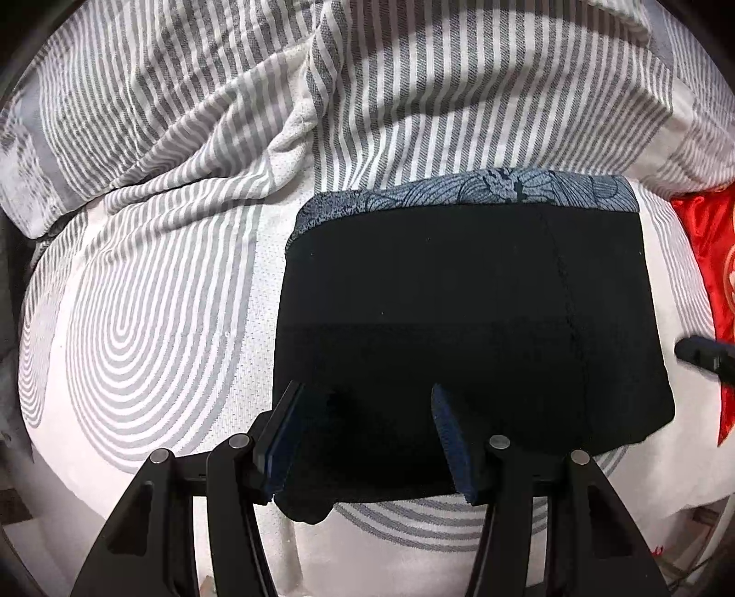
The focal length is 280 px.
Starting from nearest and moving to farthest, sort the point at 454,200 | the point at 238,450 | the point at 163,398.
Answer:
the point at 238,450, the point at 454,200, the point at 163,398

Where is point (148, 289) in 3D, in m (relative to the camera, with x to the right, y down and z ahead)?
(-0.230, -0.022, 0.235)

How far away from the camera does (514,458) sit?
0.067 meters

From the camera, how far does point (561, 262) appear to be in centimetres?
13.1

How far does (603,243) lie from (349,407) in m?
0.175

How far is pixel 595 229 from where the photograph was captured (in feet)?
0.433

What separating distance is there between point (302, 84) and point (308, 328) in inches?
8.07

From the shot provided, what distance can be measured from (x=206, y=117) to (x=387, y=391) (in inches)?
11.47

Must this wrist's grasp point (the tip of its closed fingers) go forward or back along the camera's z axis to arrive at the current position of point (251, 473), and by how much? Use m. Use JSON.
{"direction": "back", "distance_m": 0.064}

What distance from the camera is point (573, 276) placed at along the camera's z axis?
0.128 metres

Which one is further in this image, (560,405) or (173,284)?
(173,284)

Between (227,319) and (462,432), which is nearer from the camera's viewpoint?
(462,432)

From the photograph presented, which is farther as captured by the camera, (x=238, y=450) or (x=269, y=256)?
(x=269, y=256)

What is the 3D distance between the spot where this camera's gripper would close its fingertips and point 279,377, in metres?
0.048

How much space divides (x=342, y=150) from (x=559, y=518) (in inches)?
11.86

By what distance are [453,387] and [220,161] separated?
11.67 inches

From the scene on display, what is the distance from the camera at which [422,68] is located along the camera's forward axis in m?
0.167

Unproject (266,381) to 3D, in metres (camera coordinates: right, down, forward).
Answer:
(-0.082, 0.057, 0.216)

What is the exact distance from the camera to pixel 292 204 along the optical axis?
265mm

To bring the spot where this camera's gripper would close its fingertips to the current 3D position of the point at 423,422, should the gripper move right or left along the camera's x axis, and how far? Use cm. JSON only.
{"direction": "right", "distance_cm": 2.5}

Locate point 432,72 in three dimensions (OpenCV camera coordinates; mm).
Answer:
(51, -192, 168)

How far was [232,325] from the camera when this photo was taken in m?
0.227

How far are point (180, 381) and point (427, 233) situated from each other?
23.8cm

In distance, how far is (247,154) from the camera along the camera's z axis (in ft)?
0.802

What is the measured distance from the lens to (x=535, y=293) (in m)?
0.129

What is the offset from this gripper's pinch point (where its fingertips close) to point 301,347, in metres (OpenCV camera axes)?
(-0.034, -0.016, 0.013)

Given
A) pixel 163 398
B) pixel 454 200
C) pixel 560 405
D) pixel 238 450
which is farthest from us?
pixel 163 398
